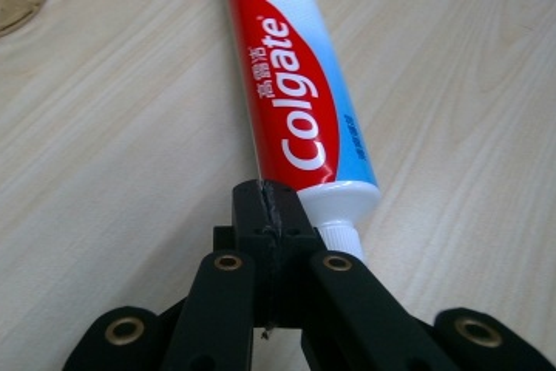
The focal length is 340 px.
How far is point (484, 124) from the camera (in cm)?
16.3
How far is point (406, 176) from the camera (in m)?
0.15
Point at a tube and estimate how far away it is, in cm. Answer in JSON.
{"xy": [312, 153], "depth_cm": 9.5}
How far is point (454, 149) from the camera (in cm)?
15.5
